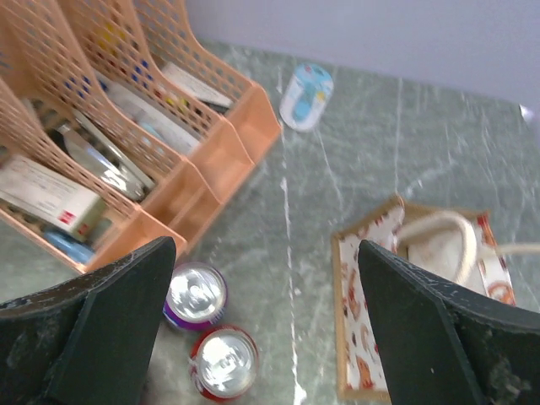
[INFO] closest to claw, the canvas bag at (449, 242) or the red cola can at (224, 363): the red cola can
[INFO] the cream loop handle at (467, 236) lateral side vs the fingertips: right
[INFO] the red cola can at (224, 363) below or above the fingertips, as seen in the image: below
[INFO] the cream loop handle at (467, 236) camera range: 24.4 cm
